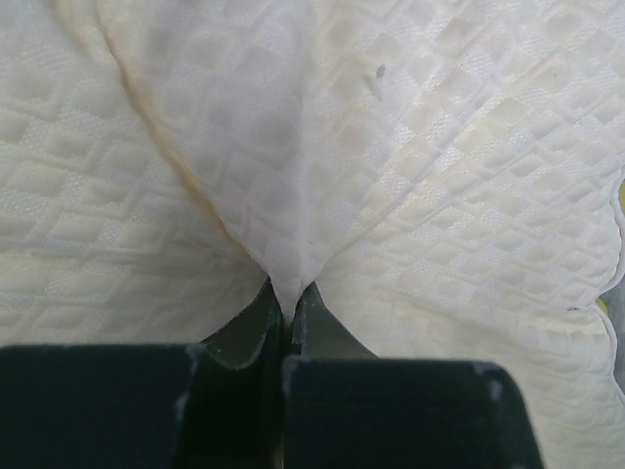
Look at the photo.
Distance of the surface at [71, 92] relative to the surface at [275, 233]?
7.6 cm
Does the gap between the lens and the surface at [71, 92] exceed 30 cm? Return a boolean.
false
Between the surface at [274, 424] and the surface at [275, 233], which is nearer the lens?
the surface at [274, 424]
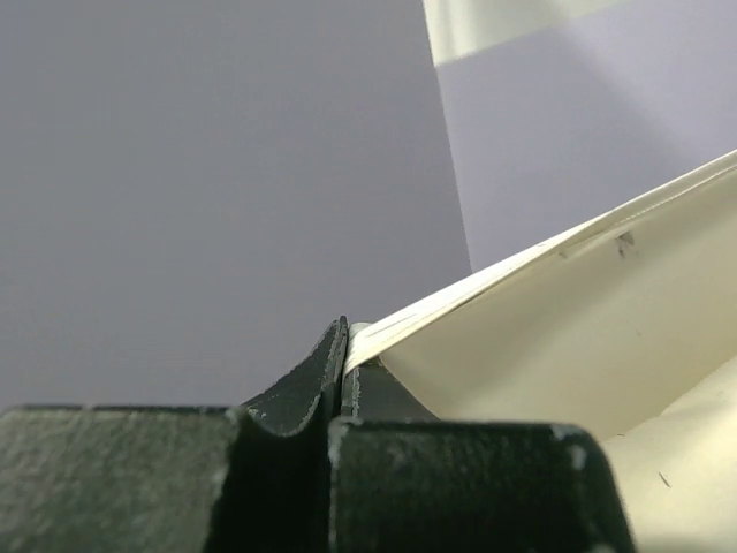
Distance of the surface at [177, 312] relative to the surface at [483, 82]?
69.3 cm
Does the gap between the lens and the surface at [177, 312] exceed 120 cm? Return a boolean.
false
Between the surface at [197, 266] and the surface at [483, 82], which is nearer the lens?
the surface at [197, 266]
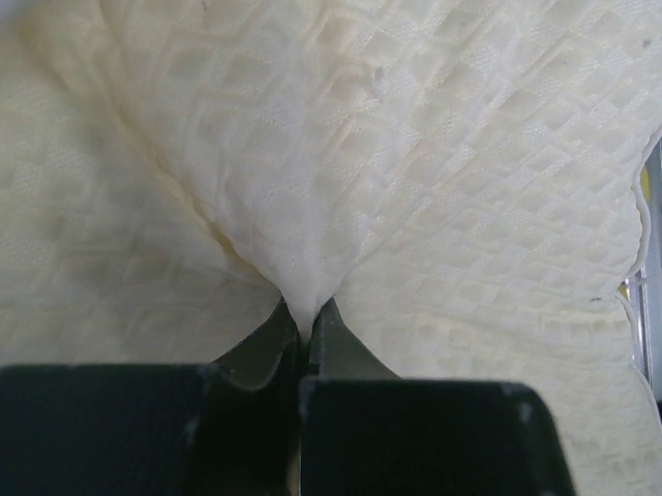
Distance of the surface at [576, 310] relative to the surface at [425, 317]?
7.2 cm
Does the gap between the lens and the surface at [387, 150] exceed 5 cm? Return a boolean.
true
Between the surface at [209, 411] and the surface at [239, 56], which is nearer the lens?
the surface at [209, 411]
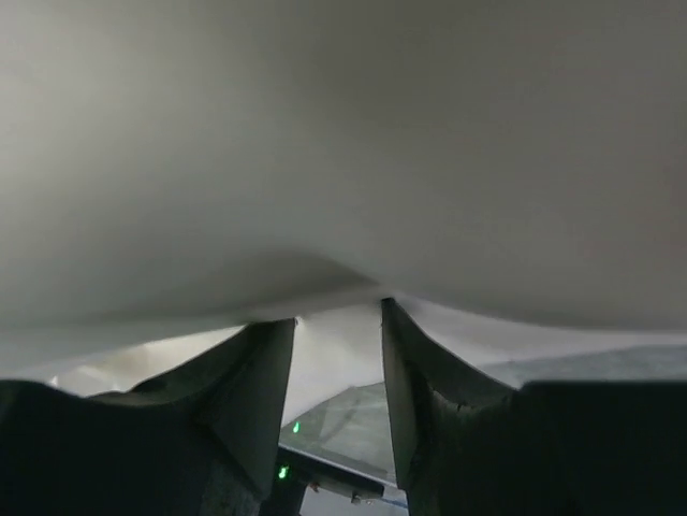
Distance of the surface at [538, 46] relative to the surface at [346, 457]?
35.4 cm
Does the gap between the lens and the surface at [108, 316] exceed 30 cm? Return a boolean.
false
Between the surface at [636, 58] and the surface at [346, 457], which is nearer the lens?
the surface at [636, 58]
